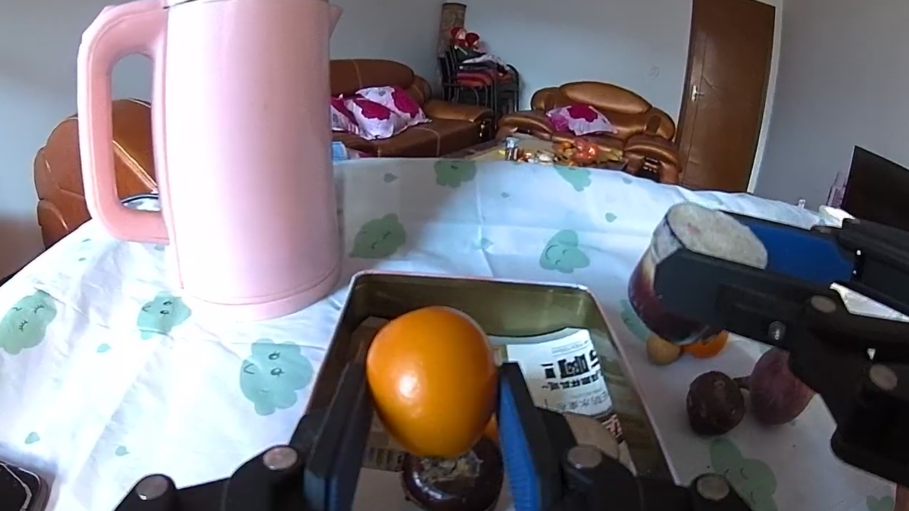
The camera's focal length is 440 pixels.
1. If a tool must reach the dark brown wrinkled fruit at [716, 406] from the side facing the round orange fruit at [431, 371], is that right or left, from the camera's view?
left
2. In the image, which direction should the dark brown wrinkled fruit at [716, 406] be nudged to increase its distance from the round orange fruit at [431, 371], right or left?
right
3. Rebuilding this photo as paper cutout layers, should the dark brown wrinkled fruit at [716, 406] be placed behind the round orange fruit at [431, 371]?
yes
